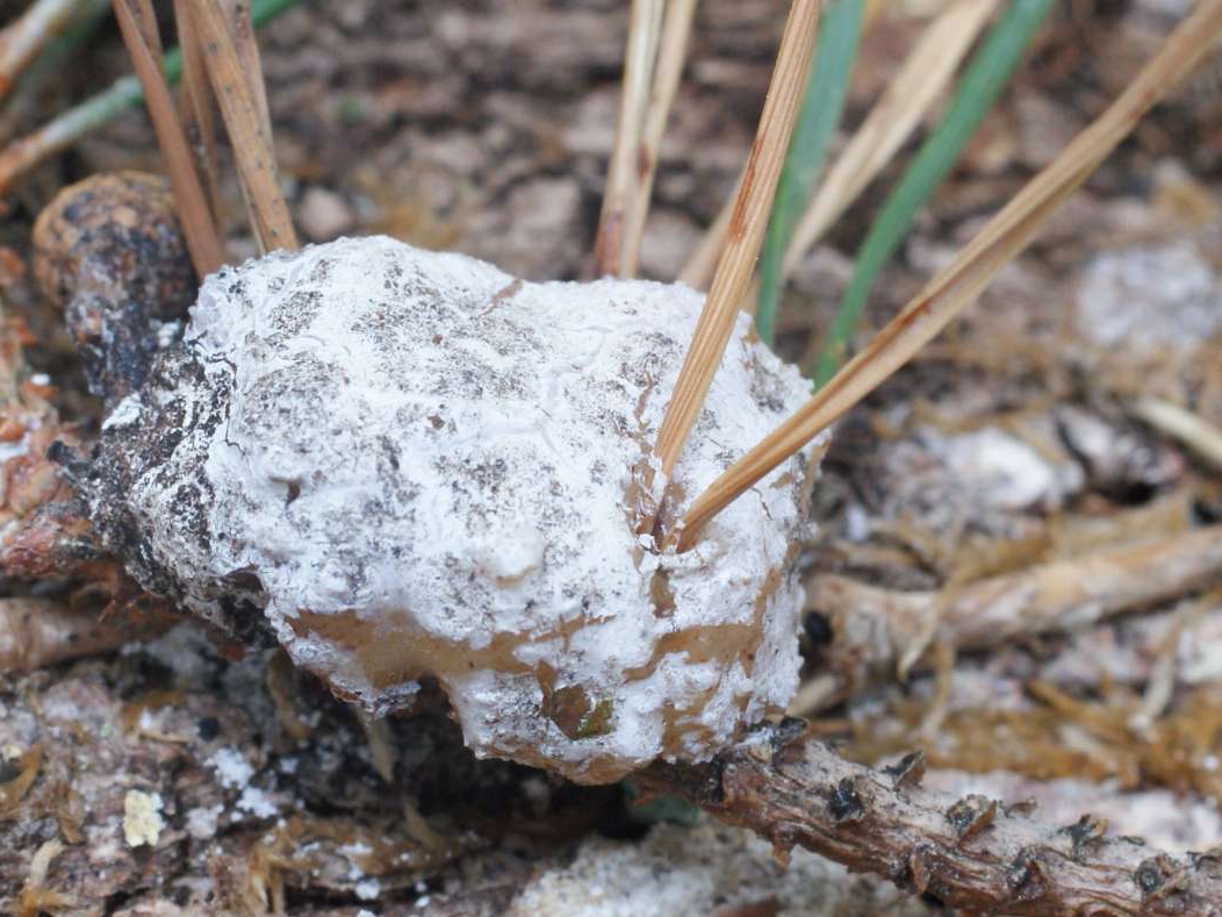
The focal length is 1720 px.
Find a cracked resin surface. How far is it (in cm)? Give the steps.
Location: (466, 500)
Endpoints: (142, 388), (795, 617)
Size in the image = sqrt((795 - 142)**2 + (617 - 388)**2) = 692 px
Actual size ~ 2.7 cm
Distance from the camera = focal length * actual size / size in the image = 1720 * 2.7 / 692 = 6.7 cm
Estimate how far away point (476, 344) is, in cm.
6.9
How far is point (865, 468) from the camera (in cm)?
9.5
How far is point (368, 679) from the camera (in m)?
0.068
